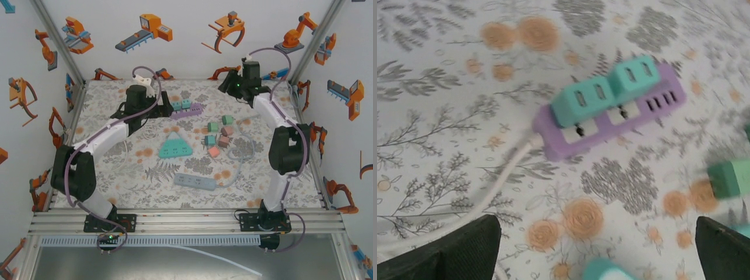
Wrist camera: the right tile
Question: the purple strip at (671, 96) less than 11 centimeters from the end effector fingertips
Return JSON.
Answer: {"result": false}

